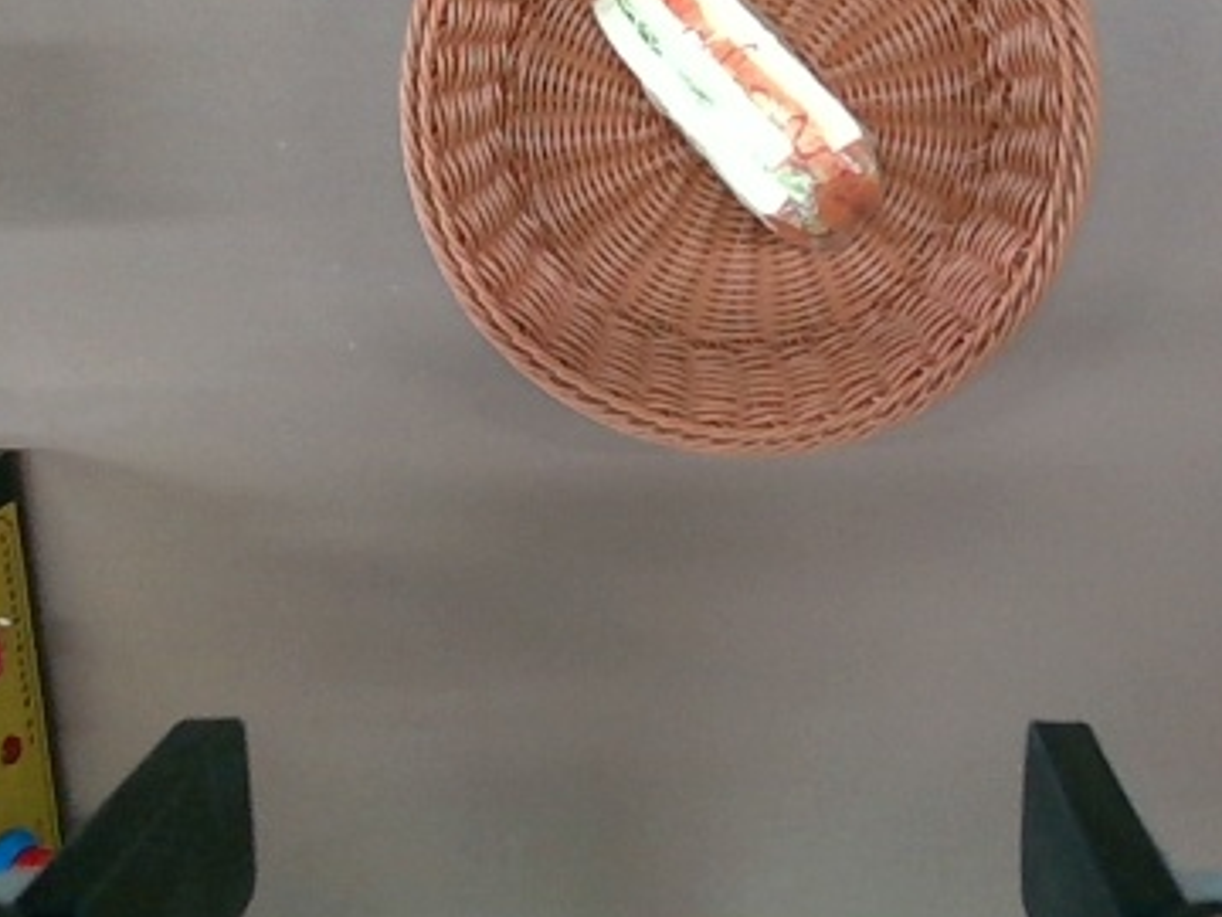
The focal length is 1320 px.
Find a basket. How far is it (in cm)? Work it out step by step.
Location: (504, 215)
Opposite edges: (402, 101), (1098, 101)
Size in pixels = 1098 - 402 = 696 px
Real size: about 29.1 cm
Depth = focal length * real size / size in pixels = 1320 * 29.1 / 696 = 55.2 cm
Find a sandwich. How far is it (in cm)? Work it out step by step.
Location: (731, 83)
Opposite edges: (688, 136), (784, 45)
Size in pixels = sqrt((784 - 688)^2 + (136 - 45)^2) = 132 px
Real size: about 5.0 cm
Depth = focal length * real size / size in pixels = 1320 * 5.0 / 132 = 50.0 cm
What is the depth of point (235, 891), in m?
0.146
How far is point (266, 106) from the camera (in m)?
0.610
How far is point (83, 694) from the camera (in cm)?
67.4
